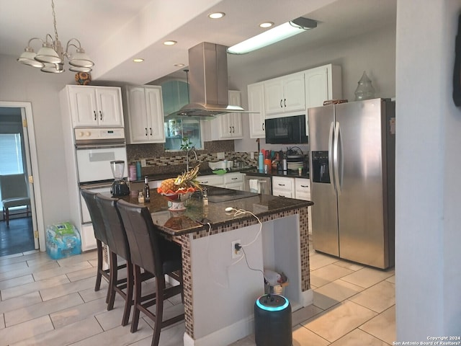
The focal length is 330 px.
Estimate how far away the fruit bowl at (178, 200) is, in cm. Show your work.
Edges: (156, 191), (195, 190)
Physical size ≈ 30.6 cm
Size in pixels = √((195 - 156)² + (191 - 190)²) = 39 px
Depth = focal length · physical size / size in pixels = 330 · 30.6 / 39 = 258.9 cm
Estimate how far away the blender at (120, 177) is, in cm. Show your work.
Edges: (119, 160), (120, 196)
Physical size ≈ 39.4 cm
Size in pixels = √((120 - 119)² + (196 - 160)²) = 36 px
Depth = focal length · physical size / size in pixels = 330 · 39.4 / 36 = 361.2 cm
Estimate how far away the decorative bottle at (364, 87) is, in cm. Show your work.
Edges: (364, 71), (364, 100)
Physical size ≈ 34.9 cm
Size in pixels = 100 - 71 = 29 px
Depth = focal length · physical size / size in pixels = 330 · 34.9 / 29 = 397.1 cm
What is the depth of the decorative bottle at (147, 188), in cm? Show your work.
Edges: (146, 176), (147, 201)
Physical size ≈ 25.1 cm
Size in pixels = √((147 - 146)² + (201 - 176)²) = 25 px
Depth = focal length · physical size / size in pixels = 330 · 25.1 / 25 = 331.3 cm
